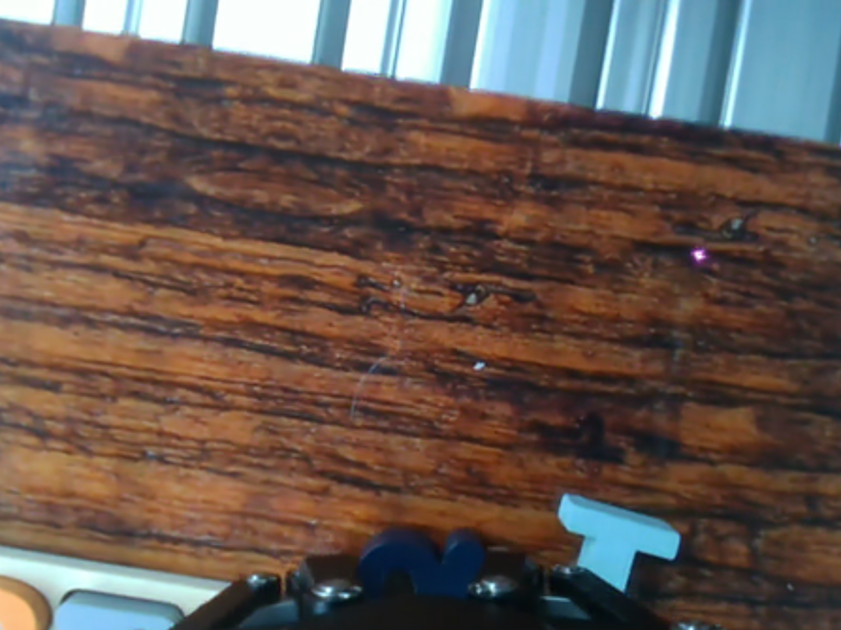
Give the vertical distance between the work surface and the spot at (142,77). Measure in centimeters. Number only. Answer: 0.0
